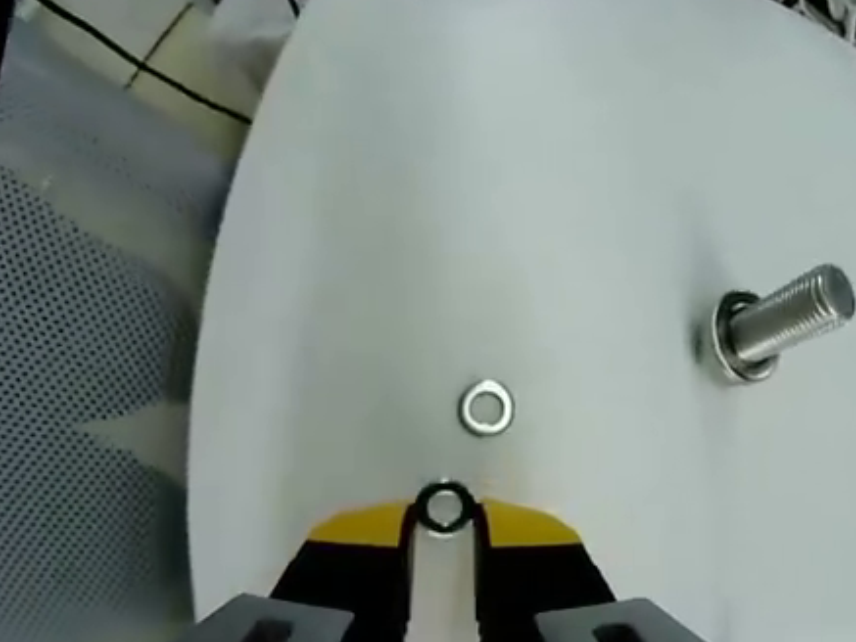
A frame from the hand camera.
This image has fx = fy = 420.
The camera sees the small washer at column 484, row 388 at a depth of 137 mm.
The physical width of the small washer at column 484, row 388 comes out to 18 mm.
